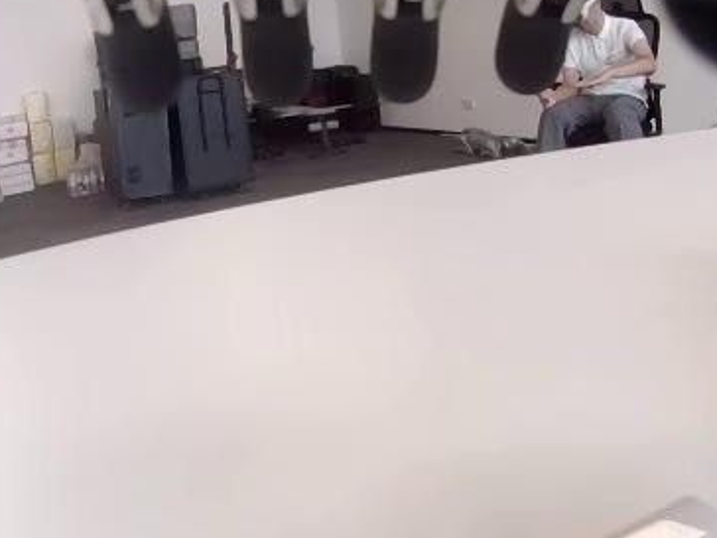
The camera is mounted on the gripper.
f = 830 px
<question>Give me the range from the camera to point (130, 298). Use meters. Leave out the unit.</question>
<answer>0.413</answer>
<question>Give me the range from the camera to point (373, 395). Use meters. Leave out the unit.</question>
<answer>0.272</answer>
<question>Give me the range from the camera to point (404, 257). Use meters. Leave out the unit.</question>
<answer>0.431</answer>
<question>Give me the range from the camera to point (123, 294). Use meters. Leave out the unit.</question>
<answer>0.425</answer>
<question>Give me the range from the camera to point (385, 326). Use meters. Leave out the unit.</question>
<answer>0.334</answer>
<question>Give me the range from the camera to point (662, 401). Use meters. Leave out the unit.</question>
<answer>0.241</answer>
